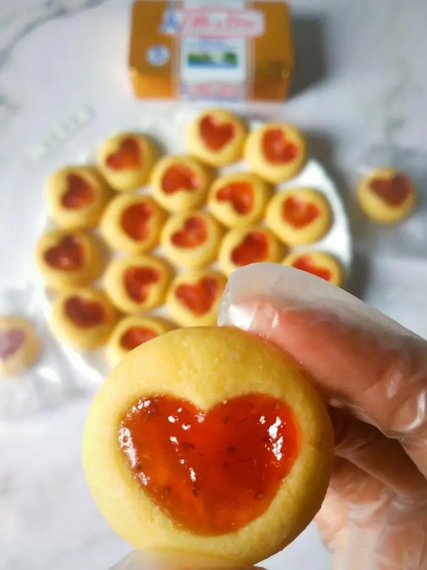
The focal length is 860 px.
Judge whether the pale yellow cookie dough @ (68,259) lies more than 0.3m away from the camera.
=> Yes.
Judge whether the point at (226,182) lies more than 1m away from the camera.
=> No.
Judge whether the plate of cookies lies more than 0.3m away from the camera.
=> Yes.
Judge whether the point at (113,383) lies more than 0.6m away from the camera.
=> No.
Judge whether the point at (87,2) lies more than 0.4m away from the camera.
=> Yes.
